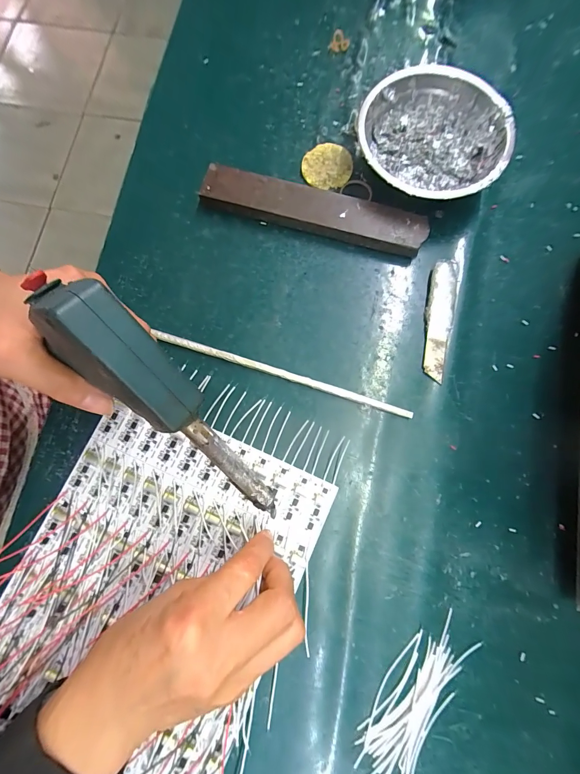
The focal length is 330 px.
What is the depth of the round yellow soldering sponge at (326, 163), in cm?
30.2
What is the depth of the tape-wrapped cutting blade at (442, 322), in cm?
27.4
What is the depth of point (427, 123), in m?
0.26
